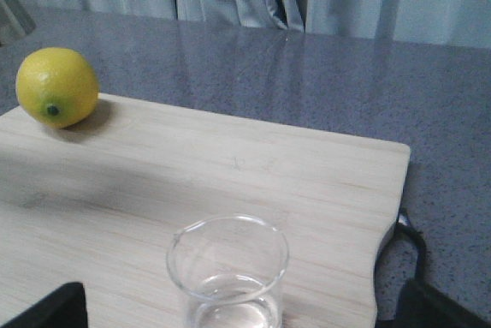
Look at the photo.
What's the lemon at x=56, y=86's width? 7.1 centimeters.
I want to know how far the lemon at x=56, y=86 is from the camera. 35.1 centimeters.
